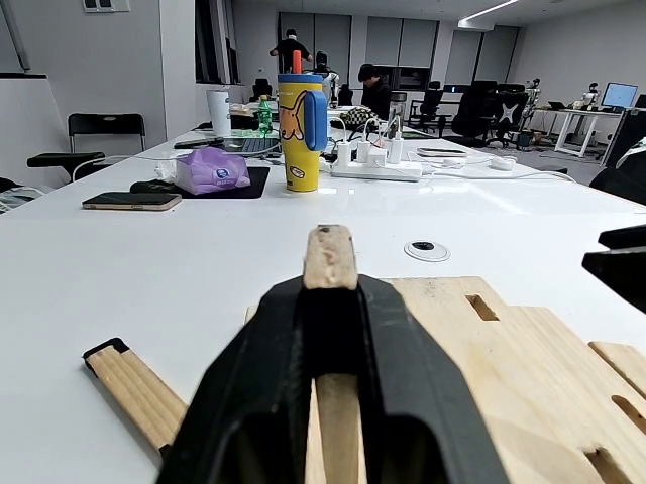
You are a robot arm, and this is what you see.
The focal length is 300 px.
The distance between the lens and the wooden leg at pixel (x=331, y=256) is 8.4 centimetres.
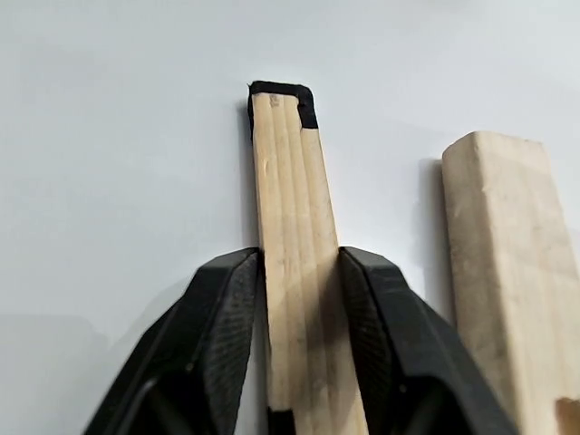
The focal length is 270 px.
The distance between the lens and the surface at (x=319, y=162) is 11.1 centimetres.
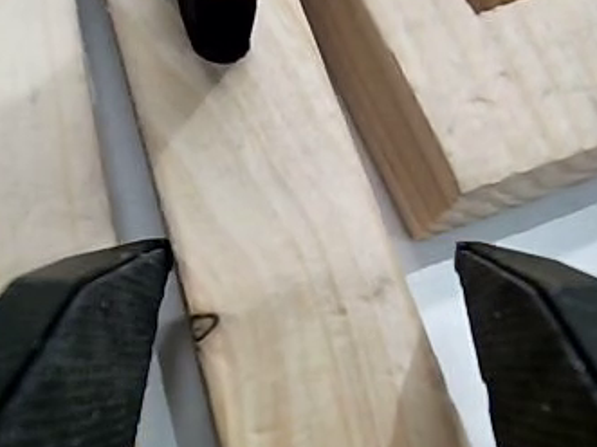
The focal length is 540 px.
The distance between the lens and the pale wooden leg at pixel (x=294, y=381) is 9.1 centimetres.
